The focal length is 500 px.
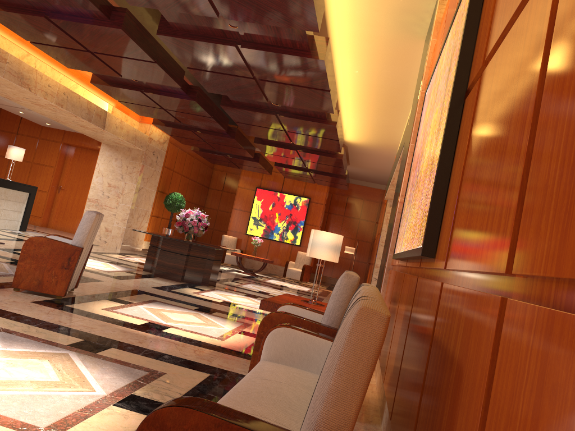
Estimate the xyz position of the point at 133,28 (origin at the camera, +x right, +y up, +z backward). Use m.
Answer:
(-2.05, 2.22, -6.62)

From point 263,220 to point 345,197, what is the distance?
148 inches

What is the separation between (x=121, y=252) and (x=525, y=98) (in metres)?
12.4

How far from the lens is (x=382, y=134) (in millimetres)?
12117

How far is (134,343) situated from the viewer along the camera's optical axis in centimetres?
408

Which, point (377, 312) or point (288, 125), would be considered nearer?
point (377, 312)

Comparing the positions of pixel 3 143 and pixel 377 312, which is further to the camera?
pixel 3 143

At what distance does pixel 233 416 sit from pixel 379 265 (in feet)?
37.0

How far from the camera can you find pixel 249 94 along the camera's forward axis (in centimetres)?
799

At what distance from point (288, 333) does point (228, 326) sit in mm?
2966

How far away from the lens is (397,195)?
5560 mm

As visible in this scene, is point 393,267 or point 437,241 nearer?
point 437,241

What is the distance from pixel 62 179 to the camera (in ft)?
51.4

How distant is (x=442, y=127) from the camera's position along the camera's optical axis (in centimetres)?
239

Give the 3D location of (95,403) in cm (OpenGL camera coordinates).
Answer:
(-103, -112, -268)

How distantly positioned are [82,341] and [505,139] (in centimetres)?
353

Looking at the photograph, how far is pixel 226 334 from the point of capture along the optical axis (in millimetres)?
5276

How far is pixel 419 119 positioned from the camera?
17.5 feet

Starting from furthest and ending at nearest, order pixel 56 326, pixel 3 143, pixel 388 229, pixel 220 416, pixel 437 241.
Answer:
1. pixel 3 143
2. pixel 388 229
3. pixel 56 326
4. pixel 437 241
5. pixel 220 416

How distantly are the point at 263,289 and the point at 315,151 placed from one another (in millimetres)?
3415

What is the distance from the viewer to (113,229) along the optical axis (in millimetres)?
13406

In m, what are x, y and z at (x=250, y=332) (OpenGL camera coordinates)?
(-0.42, -1.56, -5.68)

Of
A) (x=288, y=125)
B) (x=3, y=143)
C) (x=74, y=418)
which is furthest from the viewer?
(x=3, y=143)
